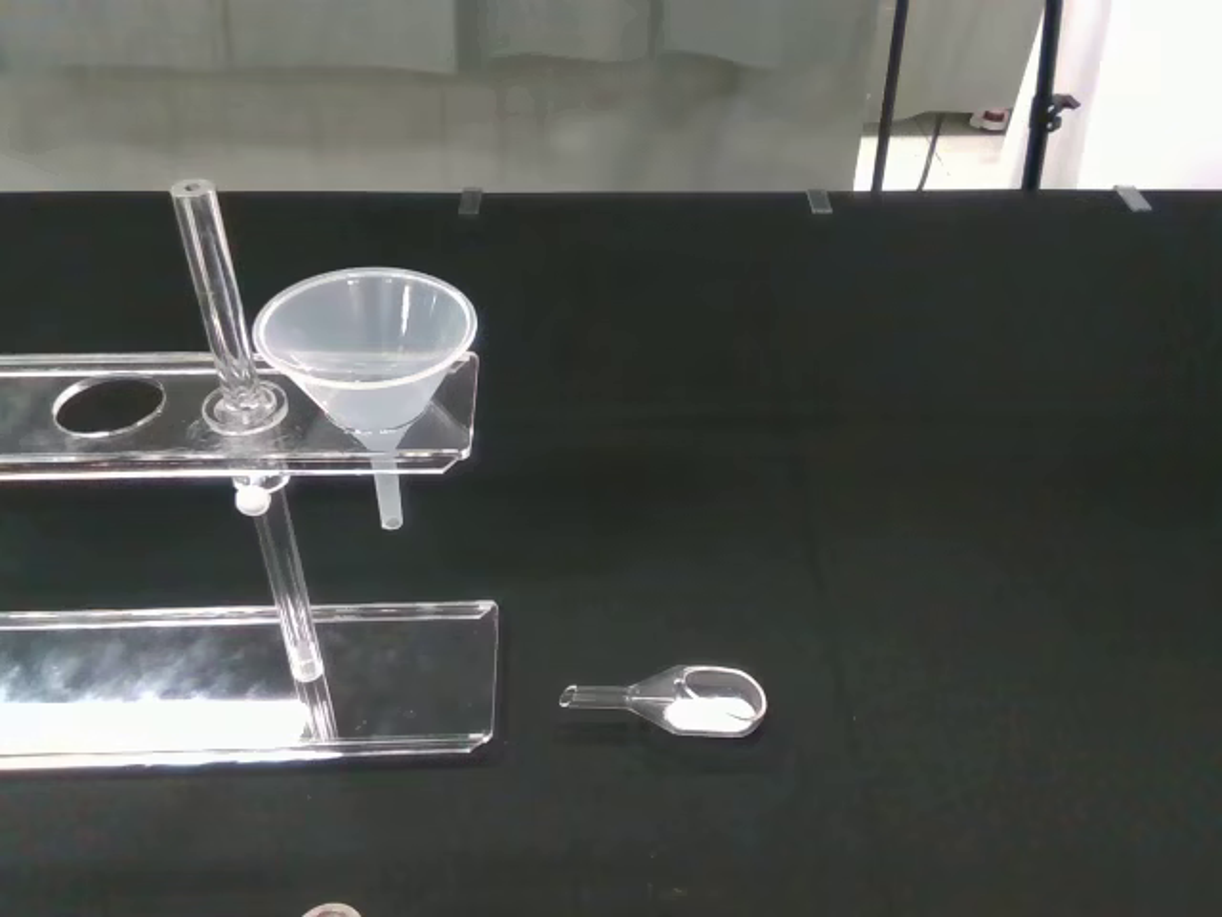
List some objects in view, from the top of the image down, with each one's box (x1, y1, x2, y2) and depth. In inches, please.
- clear acrylic rack: [0, 180, 498, 770]; 19.9 in
- clear glass tube: [170, 180, 260, 411]; 18.0 in
- clear plastic funnel: [254, 267, 477, 529]; 20.3 in
- clear glass tube: [254, 485, 325, 682]; 21.8 in
- clear plastic scoop: [559, 665, 768, 737]; 24.1 in

